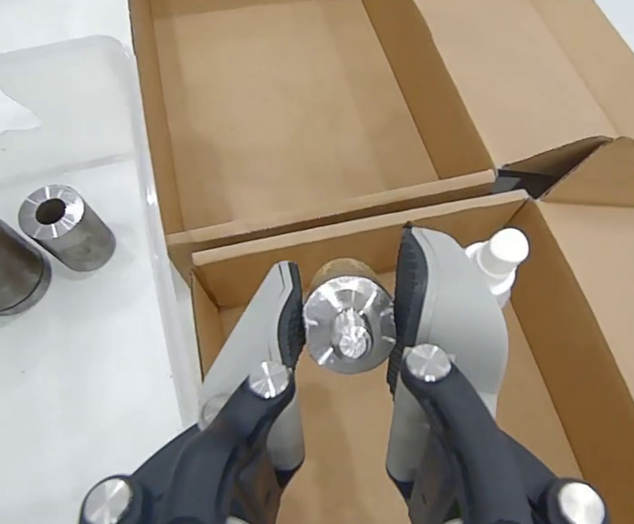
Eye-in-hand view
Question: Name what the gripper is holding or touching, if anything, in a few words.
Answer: a round, shiny metal part

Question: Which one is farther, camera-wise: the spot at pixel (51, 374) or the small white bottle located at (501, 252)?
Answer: The spot at pixel (51, 374)

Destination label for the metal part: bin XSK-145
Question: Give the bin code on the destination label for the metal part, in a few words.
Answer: XSK-145

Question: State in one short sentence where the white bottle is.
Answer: The white bottle is in a cardboard box.

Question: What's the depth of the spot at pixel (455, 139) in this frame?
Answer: 31.2 cm

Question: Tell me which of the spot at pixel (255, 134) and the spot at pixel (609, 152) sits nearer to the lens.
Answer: The spot at pixel (609, 152)

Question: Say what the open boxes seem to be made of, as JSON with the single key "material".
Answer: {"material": "cardboard"}

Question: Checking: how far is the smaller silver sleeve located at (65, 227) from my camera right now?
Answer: 27.6 cm

